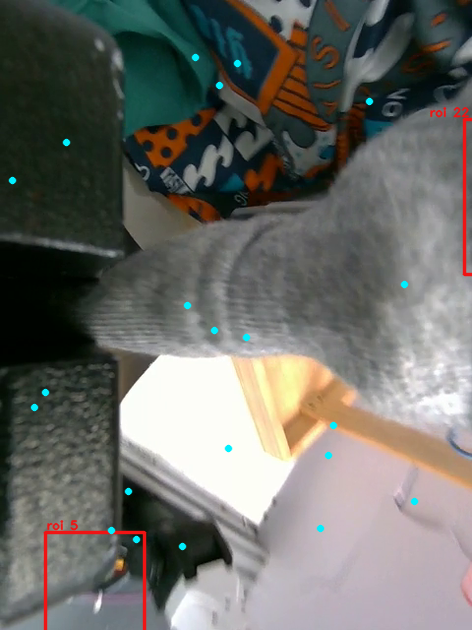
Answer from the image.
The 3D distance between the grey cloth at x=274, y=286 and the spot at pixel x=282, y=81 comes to 28.0 centimetres.
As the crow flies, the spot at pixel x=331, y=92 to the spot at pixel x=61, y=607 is 59.7 centimetres.
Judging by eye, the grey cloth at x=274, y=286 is 5.7 centimetres from the camera.
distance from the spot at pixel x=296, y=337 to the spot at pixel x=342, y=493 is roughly 71.7 centimetres
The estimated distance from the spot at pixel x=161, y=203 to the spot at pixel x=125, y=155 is 6.6 centimetres.
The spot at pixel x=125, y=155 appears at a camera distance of 40.8 centimetres.
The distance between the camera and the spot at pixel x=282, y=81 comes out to 28.0 centimetres.
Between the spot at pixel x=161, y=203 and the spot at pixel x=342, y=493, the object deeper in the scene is the spot at pixel x=342, y=493.
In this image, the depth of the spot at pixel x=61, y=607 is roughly 44.0 centimetres.
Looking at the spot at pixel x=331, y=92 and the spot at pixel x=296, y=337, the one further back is the spot at pixel x=331, y=92.
